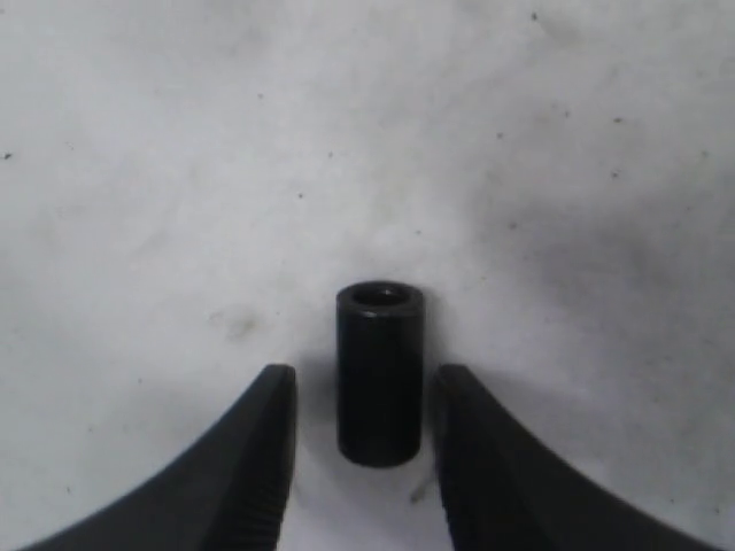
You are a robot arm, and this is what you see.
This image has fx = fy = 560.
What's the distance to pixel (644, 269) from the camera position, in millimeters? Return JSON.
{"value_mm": 110}

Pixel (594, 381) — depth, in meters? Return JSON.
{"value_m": 0.118}

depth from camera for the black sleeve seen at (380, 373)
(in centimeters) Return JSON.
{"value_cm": 10.6}

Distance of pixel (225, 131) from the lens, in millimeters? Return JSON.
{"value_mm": 119}

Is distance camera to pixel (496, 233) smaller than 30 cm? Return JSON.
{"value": true}

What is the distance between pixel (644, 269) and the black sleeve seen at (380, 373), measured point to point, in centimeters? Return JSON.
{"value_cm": 5.5}

